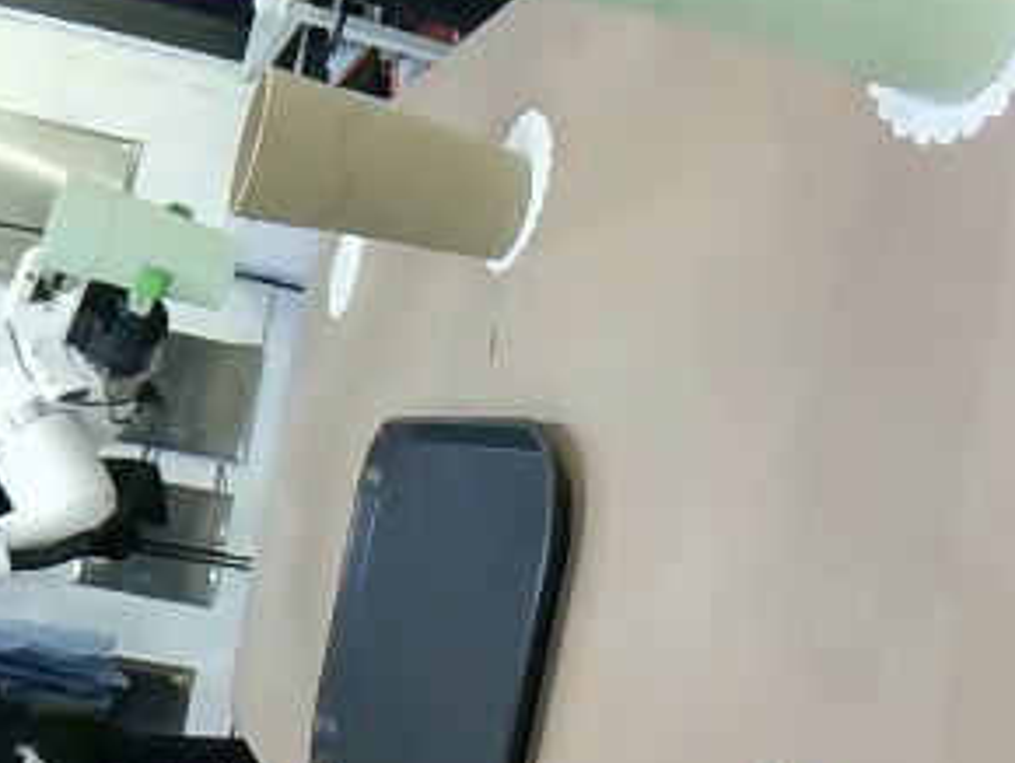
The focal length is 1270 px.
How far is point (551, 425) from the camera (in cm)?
61.1
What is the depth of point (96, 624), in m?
4.37
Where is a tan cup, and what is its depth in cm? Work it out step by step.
Position in the image: (330, 159)
Opposite edges: (371, 235), (397, 108)
Apparent size = √((397 − 371)² + (235 − 108)²) = 130 px
Actual size ≈ 7.1 cm
Depth = focal length × actual size ÷ apparent size = 1270 × 7.1 ÷ 130 = 69.4 cm
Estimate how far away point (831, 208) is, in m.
0.41
